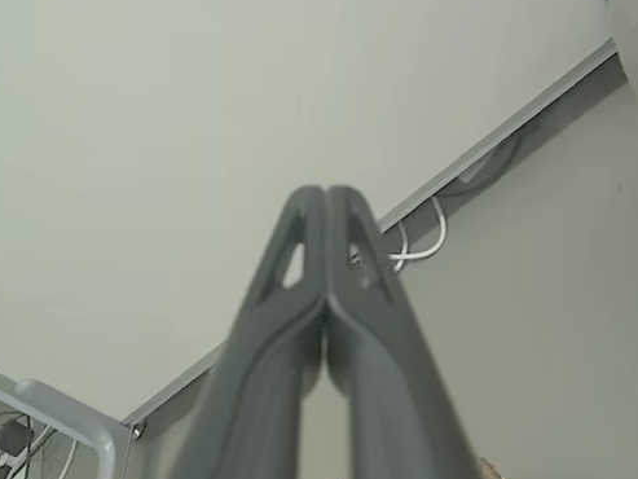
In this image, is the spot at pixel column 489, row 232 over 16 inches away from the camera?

Yes.

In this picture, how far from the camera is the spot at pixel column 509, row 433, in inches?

From where the picture was taken, the spot at pixel column 509, row 433 is about 24.8 inches away.

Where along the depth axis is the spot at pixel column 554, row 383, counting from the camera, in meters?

The spot at pixel column 554, row 383 appears at a camera distance of 0.623 meters.

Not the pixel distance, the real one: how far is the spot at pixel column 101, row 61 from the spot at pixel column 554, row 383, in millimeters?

Measured in 3D, the distance from the spot at pixel column 101, row 61 to the spot at pixel column 554, row 383 is 574 millimeters.

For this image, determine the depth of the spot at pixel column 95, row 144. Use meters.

The spot at pixel column 95, row 144 appears at a camera distance of 0.733 meters.

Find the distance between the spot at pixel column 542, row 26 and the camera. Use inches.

In this image, the depth of the spot at pixel column 542, row 26 is roughly 27.3 inches.

